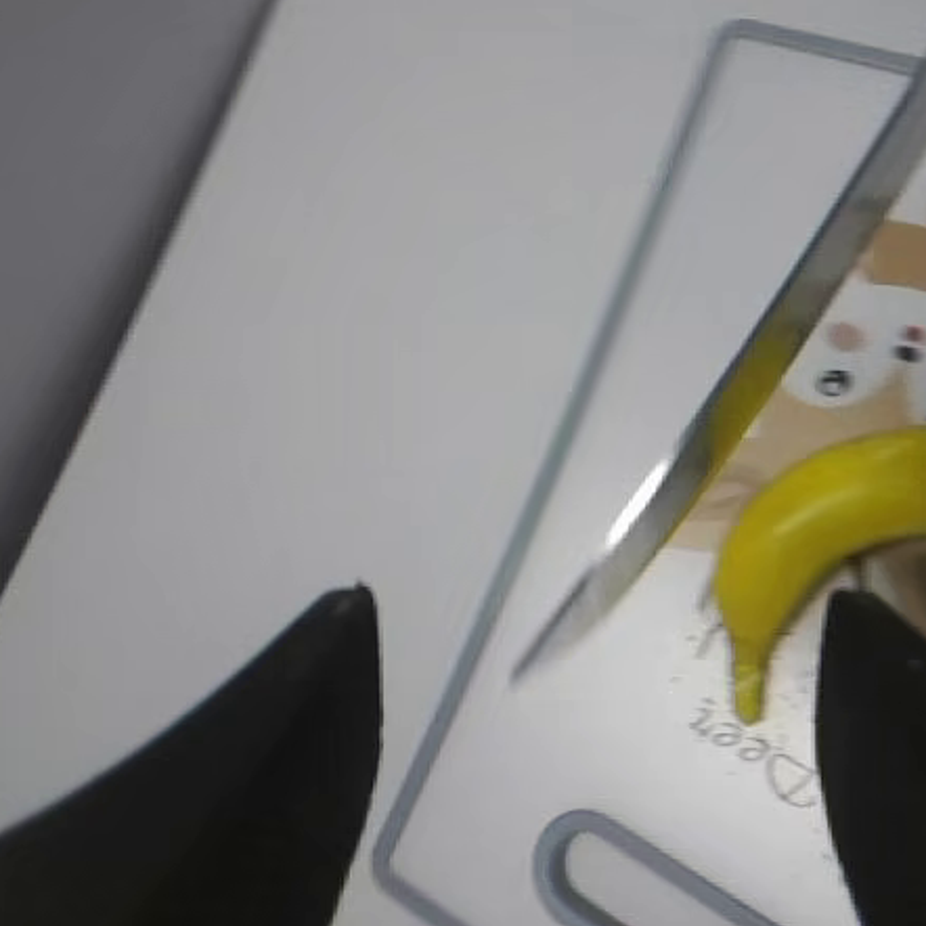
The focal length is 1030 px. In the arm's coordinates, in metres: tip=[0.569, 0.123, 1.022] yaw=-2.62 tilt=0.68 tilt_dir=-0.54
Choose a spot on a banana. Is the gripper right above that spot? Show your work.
Banana: at (868, 493)
Spot straight below the gripper: (857, 646)
Gap right in the image ≈ 0.010 m
Gap up in the image ≈ 0.047 m
Image right, in the arm's axes = (cos(yaw), sin(yaw)) = (cos(-2.62), sin(-2.62)) = (-0.867, -0.498)
Image up, in the arm's axes = (-sin(yaw), cos(yaw)) = (0.498, -0.867)
Move = gap right × image right + gap up × image up = 0.010 × (-0.867, -0.498) + 0.047 × (0.498, -0.867) = (0.015, -0.046) m
Target = tip + move = (0.569, 0.123) + (0.015, -0.046) = (0.584, 0.077) m
Distance to move = √(0.015² + (-0.046)²) = 0.048 m
Lined up (within 0.02 m)? 0.048 ≥ 0.02, so no
